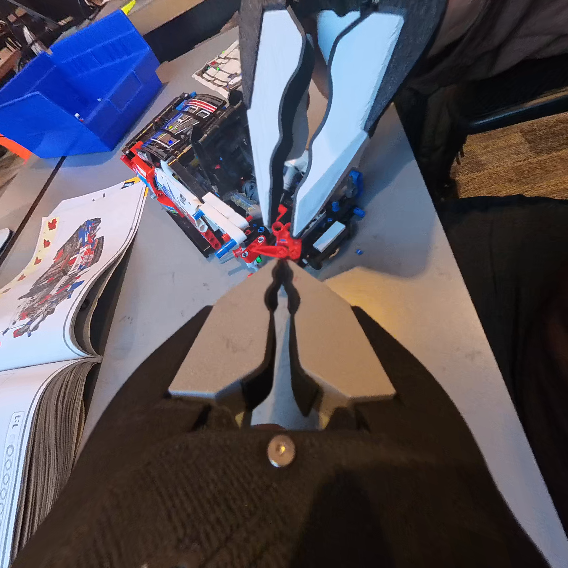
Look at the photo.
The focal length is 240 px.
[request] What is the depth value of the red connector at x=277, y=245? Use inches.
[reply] 6.0 inches
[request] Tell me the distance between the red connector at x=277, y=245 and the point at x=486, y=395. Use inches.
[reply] 5.4 inches
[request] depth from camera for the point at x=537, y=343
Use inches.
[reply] 6.9 inches
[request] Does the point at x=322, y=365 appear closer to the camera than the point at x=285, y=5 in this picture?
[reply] yes
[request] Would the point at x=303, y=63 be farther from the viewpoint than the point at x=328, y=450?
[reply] yes
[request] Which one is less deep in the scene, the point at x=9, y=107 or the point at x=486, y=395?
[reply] the point at x=486, y=395
